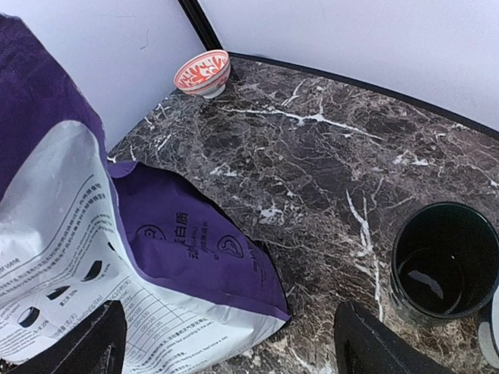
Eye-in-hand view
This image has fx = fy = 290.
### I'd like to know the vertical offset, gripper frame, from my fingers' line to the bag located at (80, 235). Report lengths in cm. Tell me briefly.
Roughly 1.4 centimeters up.

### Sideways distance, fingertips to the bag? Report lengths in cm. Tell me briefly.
I'd say 6.5 centimeters to the left.

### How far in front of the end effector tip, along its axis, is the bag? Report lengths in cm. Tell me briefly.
Around 2.8 centimeters forward.

